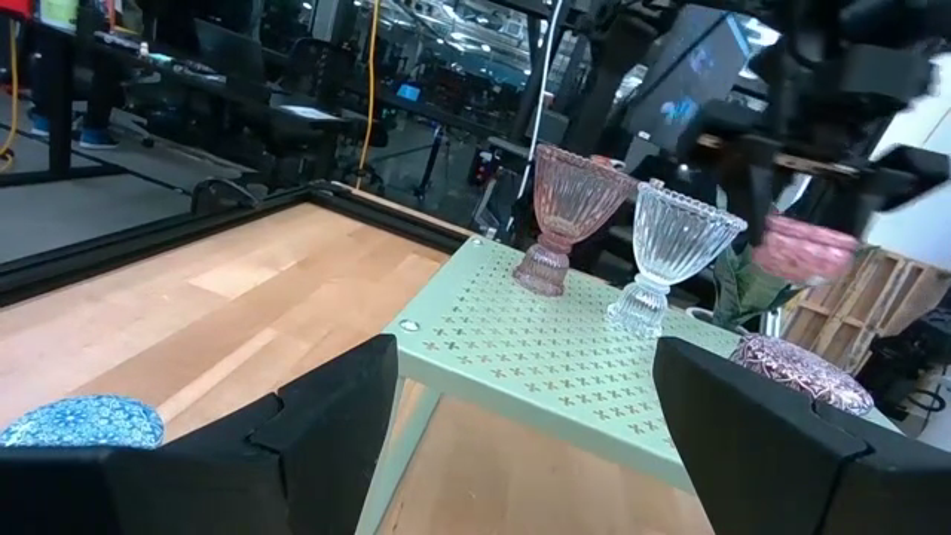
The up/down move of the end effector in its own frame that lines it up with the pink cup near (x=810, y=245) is 45 millimetres down.
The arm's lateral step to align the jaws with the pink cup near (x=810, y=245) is 230 millimetres to the right.
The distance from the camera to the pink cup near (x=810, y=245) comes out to 347 millimetres.
